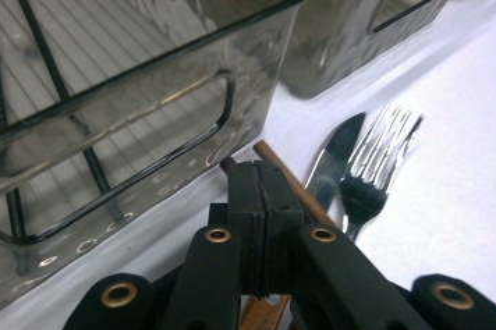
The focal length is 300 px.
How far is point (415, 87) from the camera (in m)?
0.19
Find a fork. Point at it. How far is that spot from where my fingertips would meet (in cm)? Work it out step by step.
Where the fingertips would meet: pixel (251, 186), depth ≈ 11.4 cm
Fork: pixel (376, 159), depth ≈ 16.2 cm
Ahead = object depth - fingertip depth = 16.2 - 11.4 = 4.8 cm
Right of the fingertips ≈ 7.2 cm
Down from the fingertips ≈ -1.2 cm
Distance = sqrt(ahead^2 + right^2 + down^2) = sqrt(4.8^2 + 7.2^2 + (-1.2)^2) = 8.7 cm
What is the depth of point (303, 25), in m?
0.15
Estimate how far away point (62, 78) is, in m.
0.17
